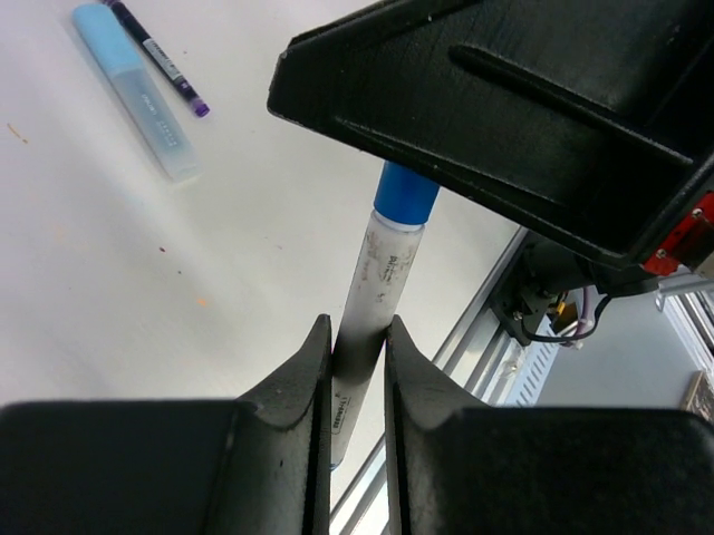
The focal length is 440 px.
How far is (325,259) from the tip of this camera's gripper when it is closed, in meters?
0.201

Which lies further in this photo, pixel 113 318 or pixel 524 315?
pixel 524 315

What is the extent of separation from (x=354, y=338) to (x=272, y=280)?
0.195 meters

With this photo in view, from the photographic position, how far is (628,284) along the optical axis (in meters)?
0.407

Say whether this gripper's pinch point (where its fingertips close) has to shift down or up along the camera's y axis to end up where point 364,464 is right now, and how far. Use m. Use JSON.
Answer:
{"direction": "down", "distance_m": 0.125}

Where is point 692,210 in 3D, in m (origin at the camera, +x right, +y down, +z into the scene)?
(0.064, -0.012, 0.085)

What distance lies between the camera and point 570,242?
9.3 cm

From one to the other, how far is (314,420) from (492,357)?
0.400m

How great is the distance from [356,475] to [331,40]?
0.995ft

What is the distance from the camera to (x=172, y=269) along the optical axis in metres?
0.274

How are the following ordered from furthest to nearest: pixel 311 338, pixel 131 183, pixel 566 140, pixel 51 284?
pixel 131 183, pixel 51 284, pixel 311 338, pixel 566 140

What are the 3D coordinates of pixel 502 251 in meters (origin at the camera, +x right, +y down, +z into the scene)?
(0.159, -0.021, 0.499)

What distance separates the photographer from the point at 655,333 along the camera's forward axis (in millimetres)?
687

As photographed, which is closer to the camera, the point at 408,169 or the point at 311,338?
the point at 408,169

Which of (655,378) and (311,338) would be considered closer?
(311,338)

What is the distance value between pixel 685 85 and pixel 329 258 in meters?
0.282

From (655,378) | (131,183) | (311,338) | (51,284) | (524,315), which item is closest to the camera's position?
(311,338)

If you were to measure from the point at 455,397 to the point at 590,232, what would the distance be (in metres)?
0.047

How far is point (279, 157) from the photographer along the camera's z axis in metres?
0.344

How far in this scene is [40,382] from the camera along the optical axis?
221 millimetres

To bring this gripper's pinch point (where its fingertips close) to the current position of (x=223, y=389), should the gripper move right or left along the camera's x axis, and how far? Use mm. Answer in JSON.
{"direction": "left", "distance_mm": 86}

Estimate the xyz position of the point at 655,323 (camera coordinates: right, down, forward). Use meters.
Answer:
(0.470, 0.087, 0.697)

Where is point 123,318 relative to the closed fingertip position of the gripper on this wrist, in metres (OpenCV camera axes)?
(-0.137, 0.009, 0.101)

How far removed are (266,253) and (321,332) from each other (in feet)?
0.666

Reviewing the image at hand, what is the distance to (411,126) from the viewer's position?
0.088 m

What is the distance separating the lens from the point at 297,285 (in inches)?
12.81

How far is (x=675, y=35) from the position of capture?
8.0cm
